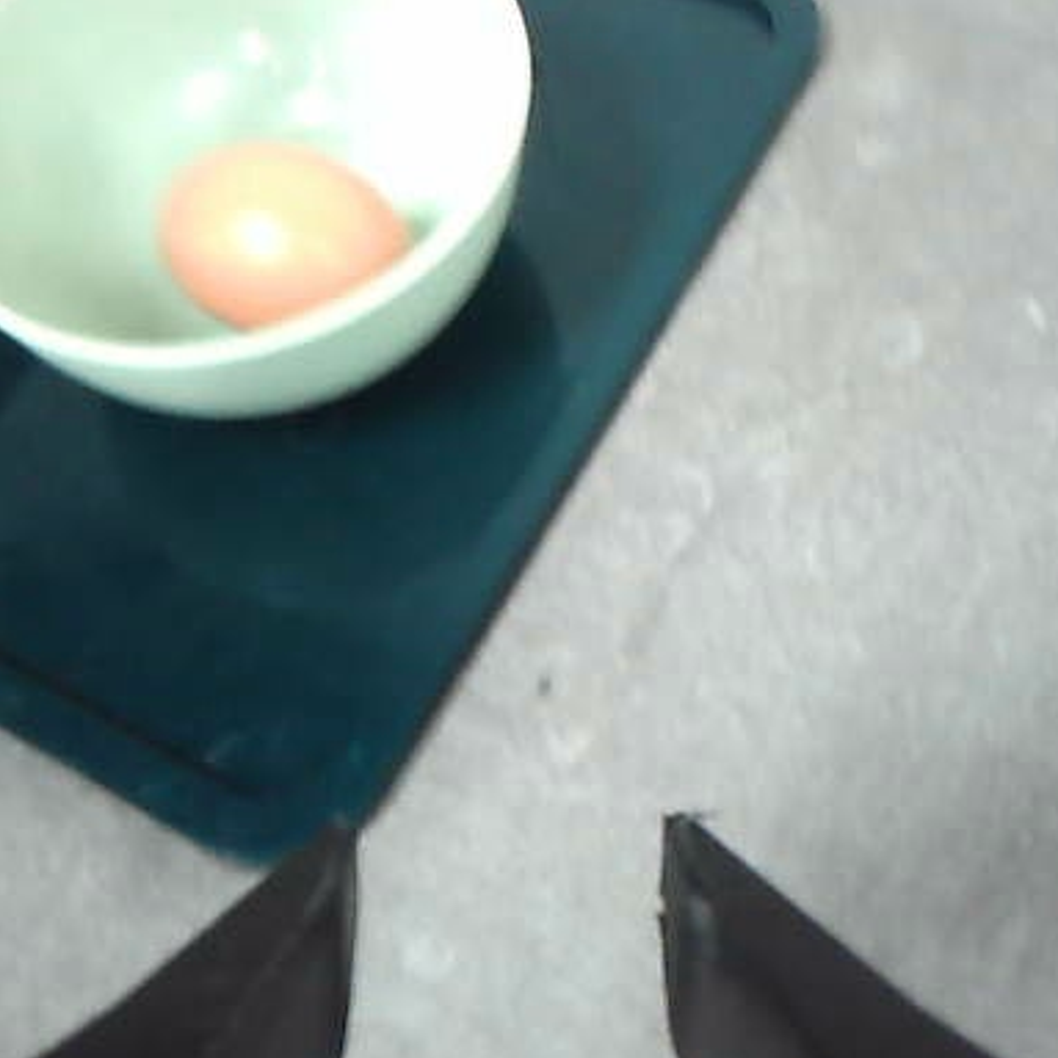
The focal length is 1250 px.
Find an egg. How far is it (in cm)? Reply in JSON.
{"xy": [274, 230], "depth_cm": 26.8}
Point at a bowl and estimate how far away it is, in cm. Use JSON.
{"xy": [169, 31], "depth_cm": 30.7}
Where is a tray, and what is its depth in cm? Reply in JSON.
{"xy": [225, 617], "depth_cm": 27.8}
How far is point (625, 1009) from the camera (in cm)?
23.9
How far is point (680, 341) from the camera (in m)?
0.300
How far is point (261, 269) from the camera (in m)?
0.269
